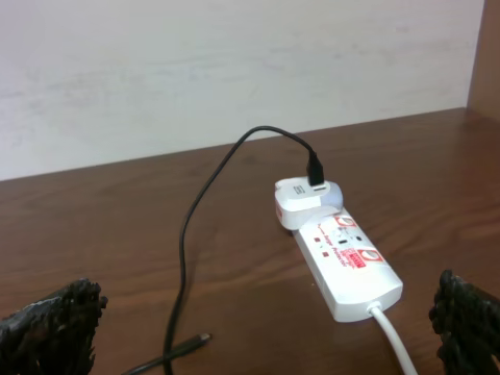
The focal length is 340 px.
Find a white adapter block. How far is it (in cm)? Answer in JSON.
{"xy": [358, 281], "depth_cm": 28.3}
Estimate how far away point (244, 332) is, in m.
0.281
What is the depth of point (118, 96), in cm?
53.6
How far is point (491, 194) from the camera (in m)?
0.419
